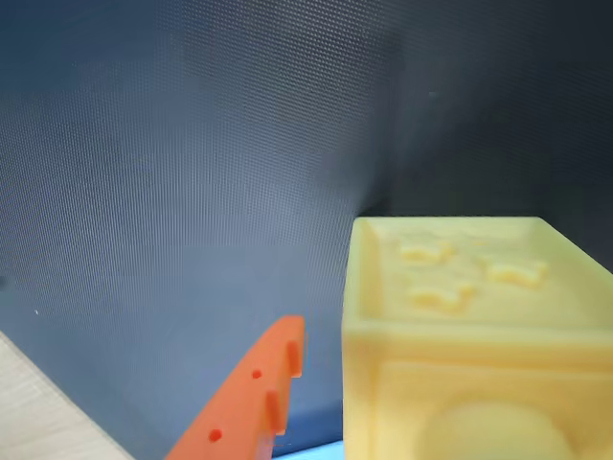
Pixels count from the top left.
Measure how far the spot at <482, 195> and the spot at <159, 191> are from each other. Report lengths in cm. Roughly 15.4 centimeters
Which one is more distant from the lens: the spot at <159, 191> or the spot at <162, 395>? The spot at <162, 395>
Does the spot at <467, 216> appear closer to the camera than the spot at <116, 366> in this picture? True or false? True
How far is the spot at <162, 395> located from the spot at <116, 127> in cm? Roughly 19.8 centimeters
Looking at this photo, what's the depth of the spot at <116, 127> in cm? Roughly 15.0 centimeters
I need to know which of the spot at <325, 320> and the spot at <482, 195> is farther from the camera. The spot at <325, 320>
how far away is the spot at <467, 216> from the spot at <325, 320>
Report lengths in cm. Roughly 9.9 centimeters
